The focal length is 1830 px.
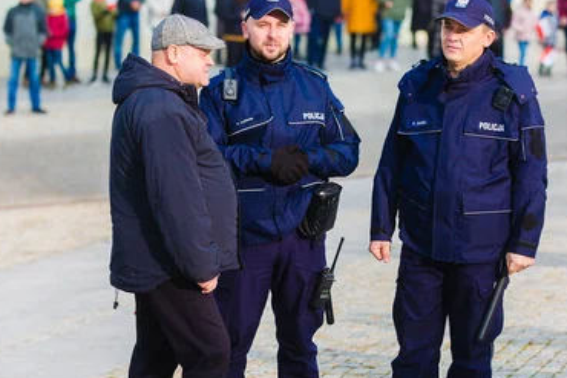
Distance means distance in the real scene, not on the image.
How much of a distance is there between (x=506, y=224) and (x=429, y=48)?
20299 mm

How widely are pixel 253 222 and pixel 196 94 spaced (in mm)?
601

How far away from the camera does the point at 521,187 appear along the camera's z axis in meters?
7.19

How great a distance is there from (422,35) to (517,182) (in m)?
24.6

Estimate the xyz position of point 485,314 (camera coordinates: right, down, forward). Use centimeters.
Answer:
(79, 49, 715)

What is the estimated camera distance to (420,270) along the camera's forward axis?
7.26 meters

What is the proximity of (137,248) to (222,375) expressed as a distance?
0.60m

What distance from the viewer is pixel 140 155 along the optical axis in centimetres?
675

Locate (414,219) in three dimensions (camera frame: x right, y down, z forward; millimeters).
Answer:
(522, 122, 7292)

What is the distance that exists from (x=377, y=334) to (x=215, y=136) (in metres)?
3.30

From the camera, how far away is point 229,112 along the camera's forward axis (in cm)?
741

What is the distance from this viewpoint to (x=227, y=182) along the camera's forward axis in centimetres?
689

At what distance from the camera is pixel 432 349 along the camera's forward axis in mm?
7291

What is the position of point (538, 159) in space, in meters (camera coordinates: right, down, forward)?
(1.00, -0.11, 7.18)

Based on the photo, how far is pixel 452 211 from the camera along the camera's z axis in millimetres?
7142

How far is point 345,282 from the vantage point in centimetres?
1212

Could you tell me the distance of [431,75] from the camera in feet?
23.9

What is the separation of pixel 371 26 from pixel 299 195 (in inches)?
815
